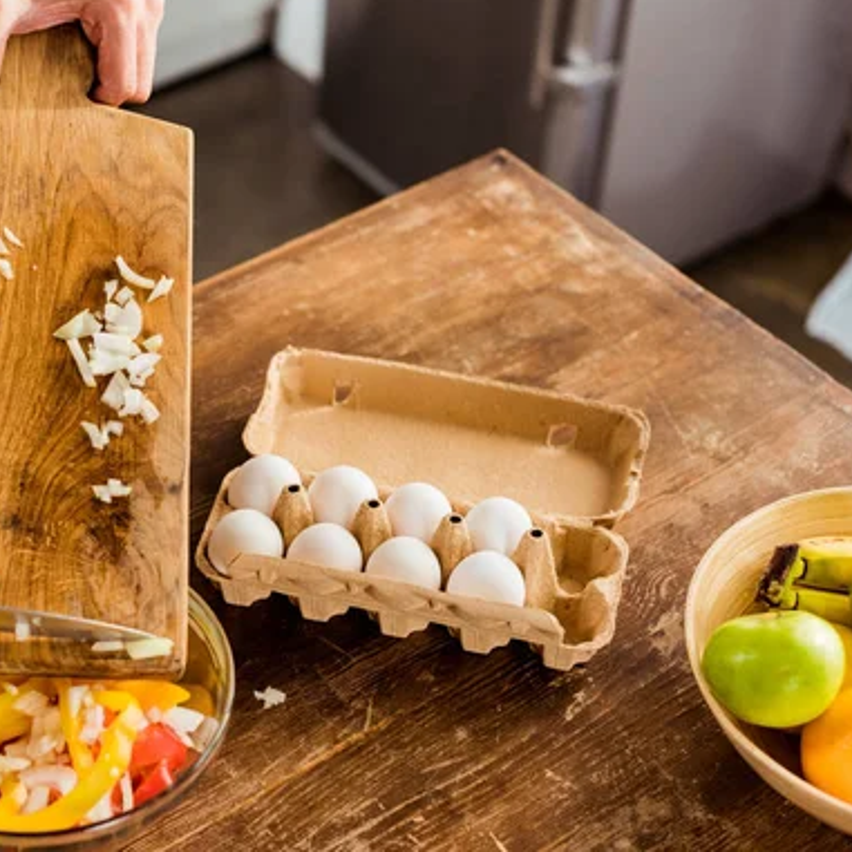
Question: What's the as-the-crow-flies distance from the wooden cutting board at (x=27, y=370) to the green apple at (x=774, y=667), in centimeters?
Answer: 43.7 centimeters

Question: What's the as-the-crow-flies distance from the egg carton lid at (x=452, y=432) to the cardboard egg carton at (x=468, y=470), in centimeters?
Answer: 3.5 centimeters

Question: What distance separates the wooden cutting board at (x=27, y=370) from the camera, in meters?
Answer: 1.247 meters

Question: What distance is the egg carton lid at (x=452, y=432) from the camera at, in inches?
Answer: 54.0 inches

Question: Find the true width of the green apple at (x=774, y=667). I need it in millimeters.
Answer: 74 millimeters

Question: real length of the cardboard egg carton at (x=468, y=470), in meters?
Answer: 0.237 meters

